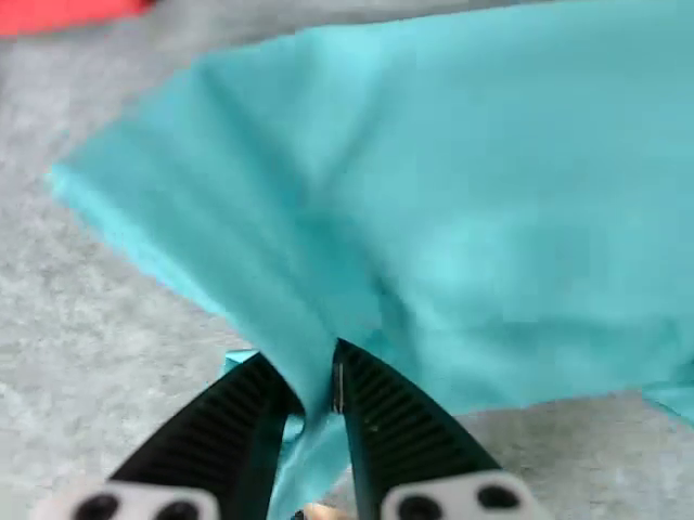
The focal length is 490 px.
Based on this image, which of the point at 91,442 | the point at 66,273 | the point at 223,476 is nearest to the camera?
the point at 223,476

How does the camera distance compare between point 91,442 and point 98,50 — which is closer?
point 98,50

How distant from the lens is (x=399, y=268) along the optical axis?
16.8 centimetres

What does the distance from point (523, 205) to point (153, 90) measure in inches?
4.75

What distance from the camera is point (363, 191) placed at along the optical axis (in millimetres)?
157

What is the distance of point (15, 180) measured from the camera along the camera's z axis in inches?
6.79

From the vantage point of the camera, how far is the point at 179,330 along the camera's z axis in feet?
0.68

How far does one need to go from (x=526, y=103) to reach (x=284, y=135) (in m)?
0.07

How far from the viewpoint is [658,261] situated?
0.523 ft

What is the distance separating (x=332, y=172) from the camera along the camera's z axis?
0.15 m

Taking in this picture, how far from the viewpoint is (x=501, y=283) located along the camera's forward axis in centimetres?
16.6

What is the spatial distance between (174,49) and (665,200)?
157mm

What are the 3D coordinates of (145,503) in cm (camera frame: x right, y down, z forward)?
(-2.7, 3.5, 7.1)

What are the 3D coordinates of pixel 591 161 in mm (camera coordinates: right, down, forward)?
(77, -28, 149)

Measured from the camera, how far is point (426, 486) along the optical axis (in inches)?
2.92

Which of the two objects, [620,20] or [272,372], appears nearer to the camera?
[272,372]

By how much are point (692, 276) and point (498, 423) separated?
11.0cm

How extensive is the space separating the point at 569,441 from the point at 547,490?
0.125ft

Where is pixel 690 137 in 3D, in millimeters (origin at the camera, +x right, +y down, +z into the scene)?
(105, -35, 145)

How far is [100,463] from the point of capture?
0.821ft

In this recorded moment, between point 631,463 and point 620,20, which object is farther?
point 631,463

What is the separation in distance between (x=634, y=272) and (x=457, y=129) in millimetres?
77

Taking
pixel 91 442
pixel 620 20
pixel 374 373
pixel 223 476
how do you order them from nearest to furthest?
1. pixel 223 476
2. pixel 374 373
3. pixel 620 20
4. pixel 91 442
